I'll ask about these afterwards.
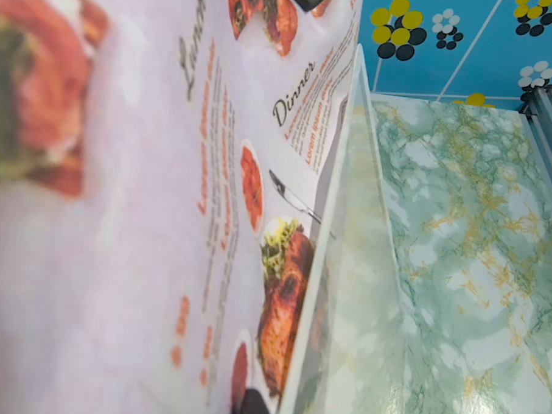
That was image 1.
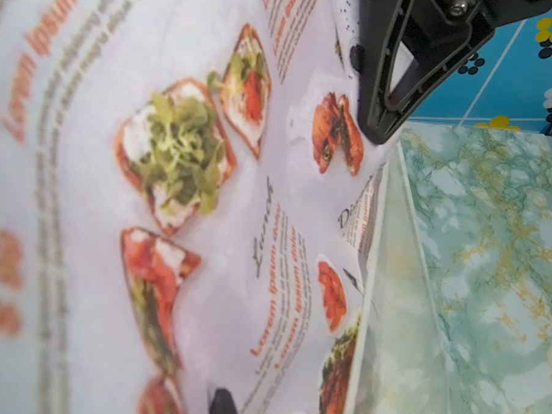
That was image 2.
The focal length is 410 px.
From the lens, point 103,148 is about seven centimetres away.
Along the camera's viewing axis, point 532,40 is sixty-six centimetres out.
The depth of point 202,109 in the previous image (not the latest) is eight centimetres.
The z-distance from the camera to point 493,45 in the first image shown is sixty-nine centimetres.
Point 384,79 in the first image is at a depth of seventy-four centimetres.
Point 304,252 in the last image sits fourteen centimetres from the camera.
